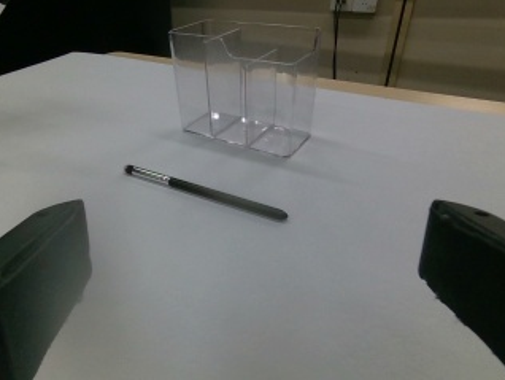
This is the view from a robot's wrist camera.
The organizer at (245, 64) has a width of 131 millimetres.
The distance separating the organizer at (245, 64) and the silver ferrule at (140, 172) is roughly 128 millimetres.
